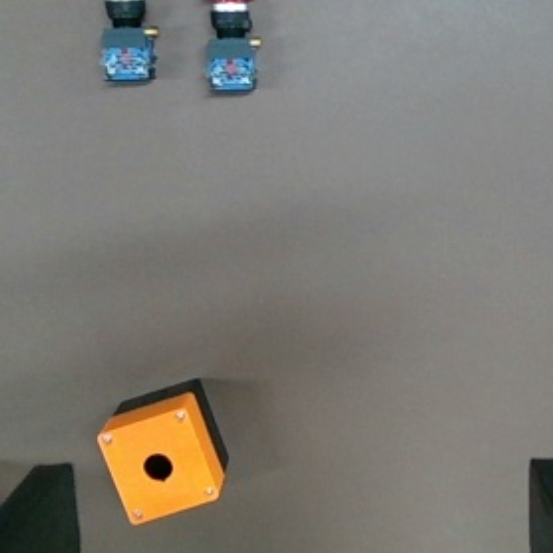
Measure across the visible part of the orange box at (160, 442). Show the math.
Physical span ≈ 9.3 cm
Edge pixels: (145, 396), (183, 509)
Span in pixels = √((183 − 145)² + (509 − 396)²) = 119 px
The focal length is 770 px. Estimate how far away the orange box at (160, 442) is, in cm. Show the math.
Depth = focal length × physical span ÷ span in pixels = 770 × 9.3 ÷ 119 = 60.2 cm
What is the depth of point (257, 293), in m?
0.633
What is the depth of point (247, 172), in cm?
62.0
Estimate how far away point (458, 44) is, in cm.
60.9
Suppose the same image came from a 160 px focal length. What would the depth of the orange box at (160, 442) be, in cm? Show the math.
Depth = focal length × physical span ÷ span in pixels = 160 × 9.3 ÷ 119 = 12.5 cm
